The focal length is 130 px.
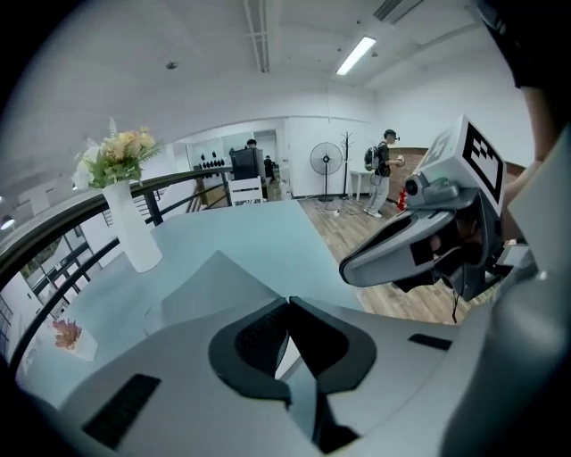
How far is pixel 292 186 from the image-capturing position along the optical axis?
348.9 cm

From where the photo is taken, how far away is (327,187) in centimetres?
345.3

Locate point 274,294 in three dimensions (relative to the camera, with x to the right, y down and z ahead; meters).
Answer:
(-0.019, 0.106, 0.209)

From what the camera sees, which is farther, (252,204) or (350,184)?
(350,184)

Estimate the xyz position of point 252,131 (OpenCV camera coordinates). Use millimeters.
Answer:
(-1165, -3502, 4106)

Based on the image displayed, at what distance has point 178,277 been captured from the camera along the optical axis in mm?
247

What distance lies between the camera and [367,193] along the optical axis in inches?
138.28

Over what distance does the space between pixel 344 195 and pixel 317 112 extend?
2309 millimetres

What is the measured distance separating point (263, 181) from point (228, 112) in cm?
252.7

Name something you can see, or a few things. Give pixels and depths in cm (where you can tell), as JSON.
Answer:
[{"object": "white vase", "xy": [132, 235]}, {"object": "grey cover", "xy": [210, 279], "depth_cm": 23.7}]

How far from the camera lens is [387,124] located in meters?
2.442

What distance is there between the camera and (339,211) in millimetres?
2671

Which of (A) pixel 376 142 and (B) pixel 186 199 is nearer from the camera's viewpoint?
(B) pixel 186 199

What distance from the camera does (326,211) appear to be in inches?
105.47

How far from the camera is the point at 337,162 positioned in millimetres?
3120

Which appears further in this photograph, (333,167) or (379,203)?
(333,167)

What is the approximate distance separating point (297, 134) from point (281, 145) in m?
0.914

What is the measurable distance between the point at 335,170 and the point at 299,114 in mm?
1673
